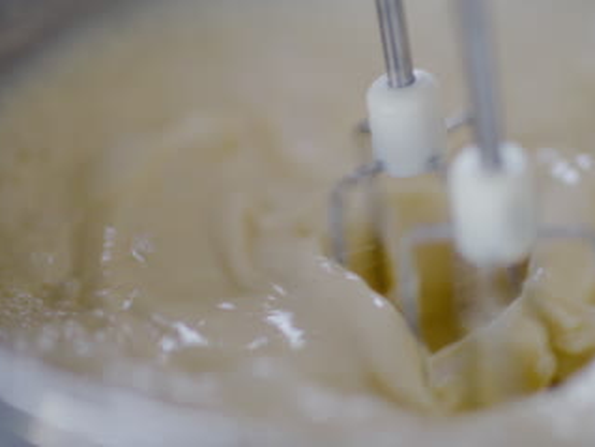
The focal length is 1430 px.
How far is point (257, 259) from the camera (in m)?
0.328
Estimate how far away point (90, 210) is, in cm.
34.6
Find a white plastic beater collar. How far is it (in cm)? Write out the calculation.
Pixel: (493, 206)
Opposite edges: (478, 148), (498, 266)
Apparent size = sqrt((498 - 478)^2 + (266 - 148)^2) = 120 px
Physical size: about 2.0 cm
Depth = focal length * physical size / apparent size = 1430 * 2.0 / 120 = 23.8 cm
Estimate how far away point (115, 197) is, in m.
0.349
